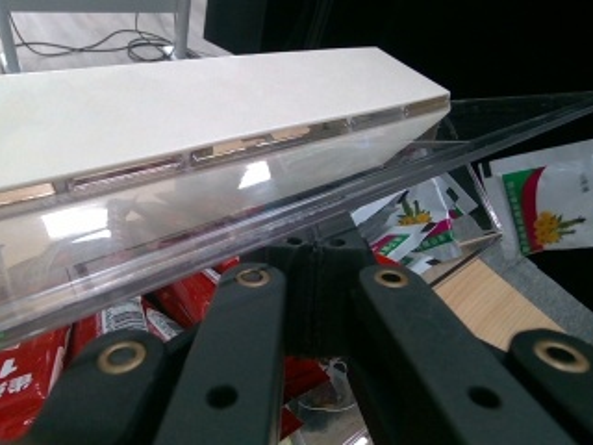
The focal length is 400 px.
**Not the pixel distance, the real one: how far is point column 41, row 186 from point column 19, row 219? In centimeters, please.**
1.3 cm

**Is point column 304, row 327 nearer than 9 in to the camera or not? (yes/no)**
yes

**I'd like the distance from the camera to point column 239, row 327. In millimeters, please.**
63 mm

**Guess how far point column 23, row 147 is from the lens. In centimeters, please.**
12.2 cm

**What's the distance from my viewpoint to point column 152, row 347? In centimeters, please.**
6.1 cm

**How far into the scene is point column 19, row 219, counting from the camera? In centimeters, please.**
10.1 cm

